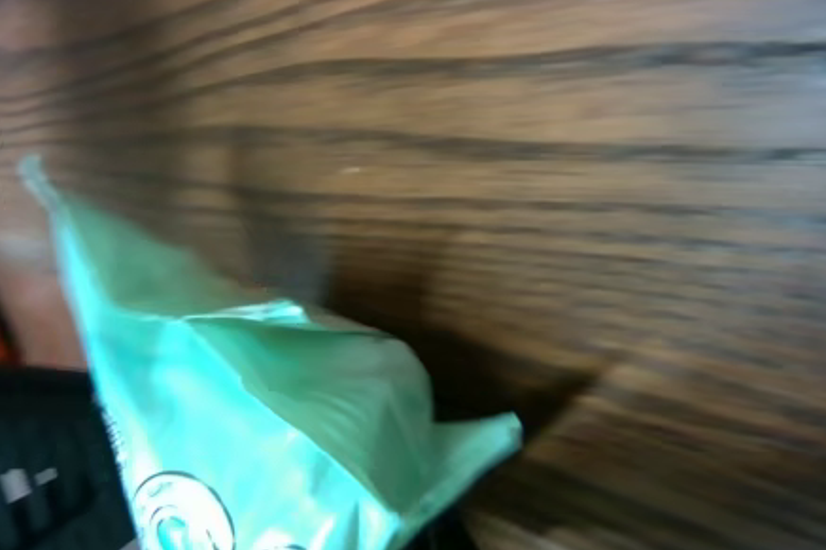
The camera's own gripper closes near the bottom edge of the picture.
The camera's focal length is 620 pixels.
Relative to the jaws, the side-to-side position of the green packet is 1.4 centimetres left.
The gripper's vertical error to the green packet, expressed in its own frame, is 2.5 centimetres up.
